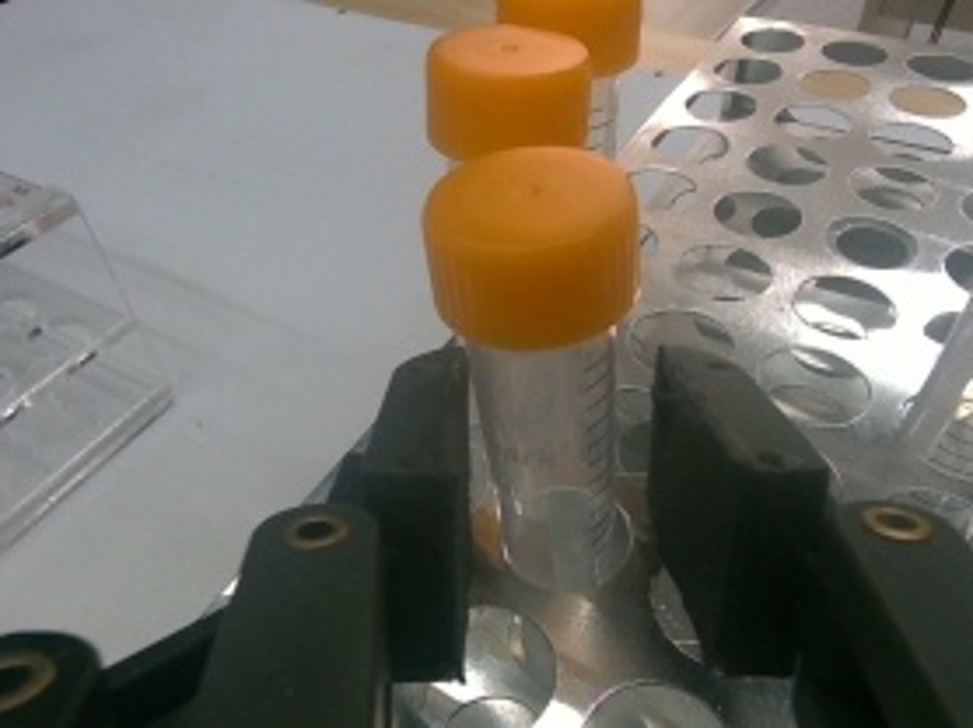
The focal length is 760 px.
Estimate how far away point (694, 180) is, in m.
0.176
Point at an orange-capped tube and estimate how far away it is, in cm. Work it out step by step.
Pixel: (505, 71)
Edges: (428, 92), (589, 92)
Apparent span = 589 − 428 = 161 px
Physical span ≈ 2.0 cm
Distance = focal length × physical span ÷ apparent span = 760 × 2.0 ÷ 161 = 9.4 cm
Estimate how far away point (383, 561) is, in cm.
7.0
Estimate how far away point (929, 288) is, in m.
0.146
